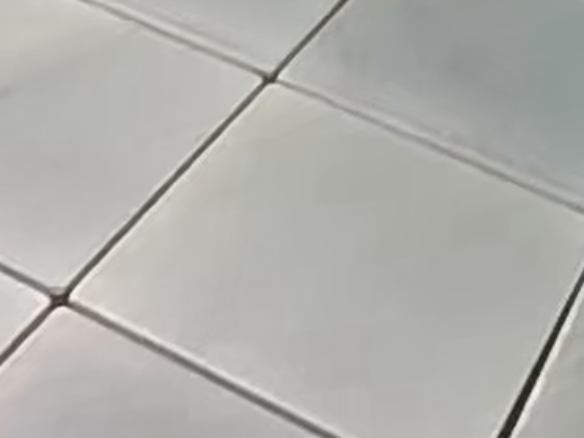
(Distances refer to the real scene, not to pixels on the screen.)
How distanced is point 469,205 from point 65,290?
32.1 centimetres

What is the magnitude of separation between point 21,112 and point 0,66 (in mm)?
59

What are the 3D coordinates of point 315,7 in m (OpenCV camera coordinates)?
(0.022, -0.196, 1.166)

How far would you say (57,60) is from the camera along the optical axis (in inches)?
42.34

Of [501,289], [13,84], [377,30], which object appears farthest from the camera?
[377,30]

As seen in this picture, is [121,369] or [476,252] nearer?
[121,369]

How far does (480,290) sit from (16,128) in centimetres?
39.3

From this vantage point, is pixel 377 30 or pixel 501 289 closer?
pixel 501 289

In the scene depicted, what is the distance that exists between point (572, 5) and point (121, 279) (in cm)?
57.0

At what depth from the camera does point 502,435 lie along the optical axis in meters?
0.85

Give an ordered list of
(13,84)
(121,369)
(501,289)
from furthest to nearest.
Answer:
(13,84)
(501,289)
(121,369)

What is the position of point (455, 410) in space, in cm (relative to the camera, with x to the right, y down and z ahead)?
(11.0, 12.9, 84.9)

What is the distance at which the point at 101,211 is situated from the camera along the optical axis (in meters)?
0.96

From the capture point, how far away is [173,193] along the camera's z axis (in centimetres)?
96.5

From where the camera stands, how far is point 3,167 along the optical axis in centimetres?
98.4

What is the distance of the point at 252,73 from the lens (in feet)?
3.60

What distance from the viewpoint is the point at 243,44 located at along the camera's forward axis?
44.75 inches

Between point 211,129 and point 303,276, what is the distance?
6.60 inches

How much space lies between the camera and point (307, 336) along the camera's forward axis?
0.88 metres

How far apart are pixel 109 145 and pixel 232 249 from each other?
0.15 m

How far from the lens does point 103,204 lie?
3.156 ft

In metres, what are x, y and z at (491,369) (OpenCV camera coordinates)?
(0.139, 0.104, 0.875)

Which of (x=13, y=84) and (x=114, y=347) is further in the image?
(x=13, y=84)
